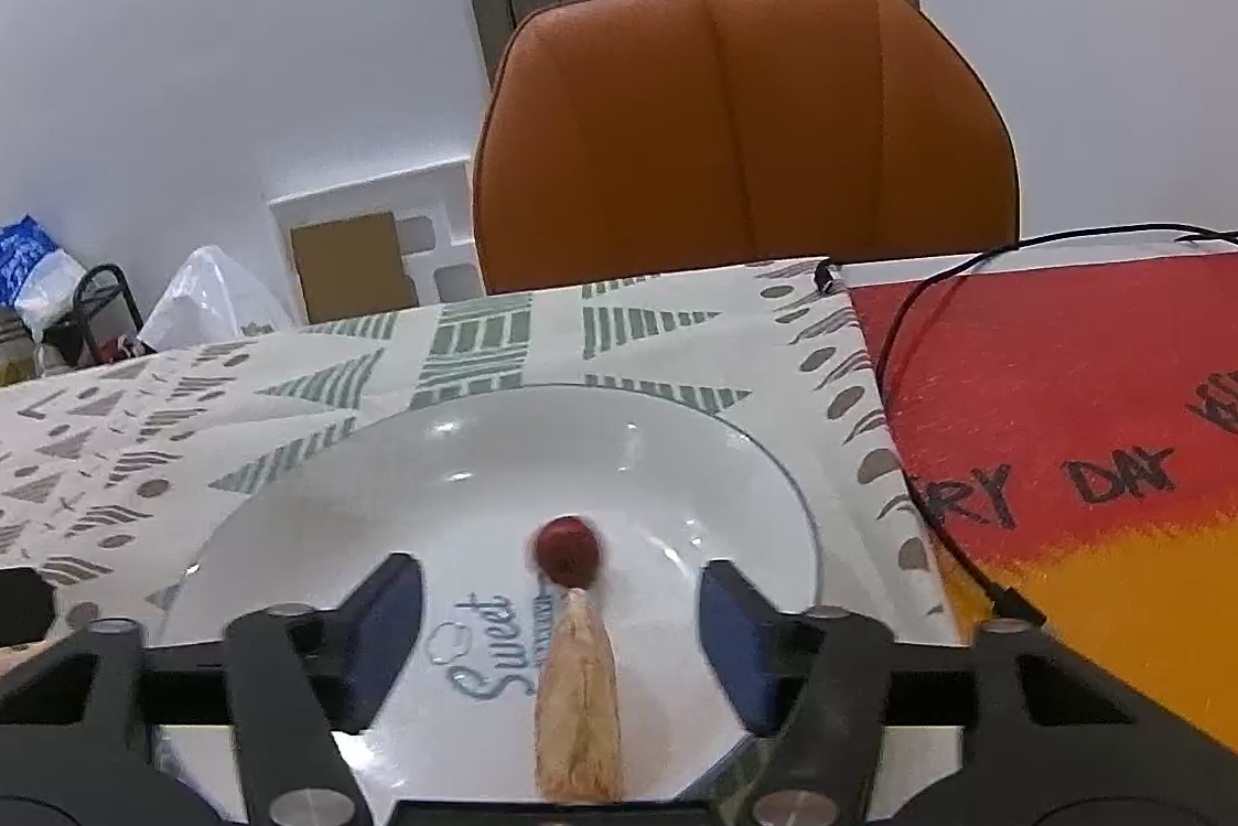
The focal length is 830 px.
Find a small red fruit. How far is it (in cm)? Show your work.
Position in the image: (566, 551)
Opposite edges: (533, 552), (601, 552)
Size in the image = 601 - 533 = 68 px
Actual size ≈ 2.3 cm
Depth = focal length · actual size / size in the image = 830 · 2.3 / 68 = 28.1 cm
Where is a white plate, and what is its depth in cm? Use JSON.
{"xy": [455, 486], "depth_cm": 31.5}
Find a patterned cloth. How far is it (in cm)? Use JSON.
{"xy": [94, 476], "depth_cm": 40.7}
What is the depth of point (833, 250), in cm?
71.4
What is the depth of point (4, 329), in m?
1.797
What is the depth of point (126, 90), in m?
1.635
